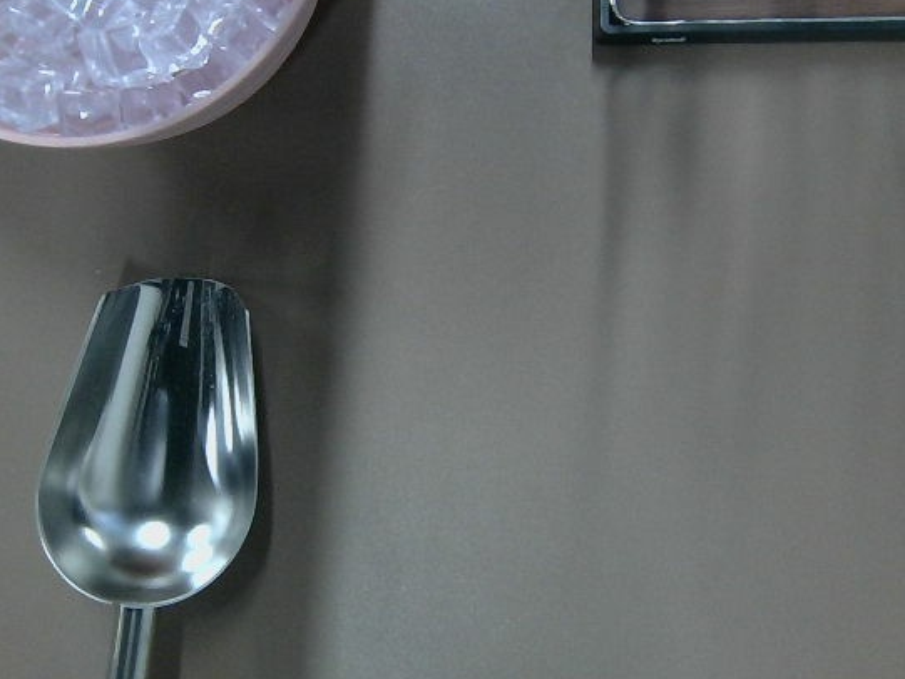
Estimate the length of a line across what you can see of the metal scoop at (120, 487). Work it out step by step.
Physical span ≈ 9.8 cm
Endpoints: (46, 462), (250, 531)
Span in pixels = √((250 − 46)² + (531 − 462)²) = 215 px
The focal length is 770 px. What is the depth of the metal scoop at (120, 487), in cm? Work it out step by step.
Distance from the camera = focal length × physical span ÷ span in pixels = 770 × 9.8 ÷ 215 = 35.1 cm
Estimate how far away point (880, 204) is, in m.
0.369
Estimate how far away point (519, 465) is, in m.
0.376
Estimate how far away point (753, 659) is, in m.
0.374
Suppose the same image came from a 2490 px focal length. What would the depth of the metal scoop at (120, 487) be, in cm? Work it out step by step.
Distance from the camera = focal length × physical span ÷ span in pixels = 2490 × 9.8 ÷ 215 = 113.5 cm
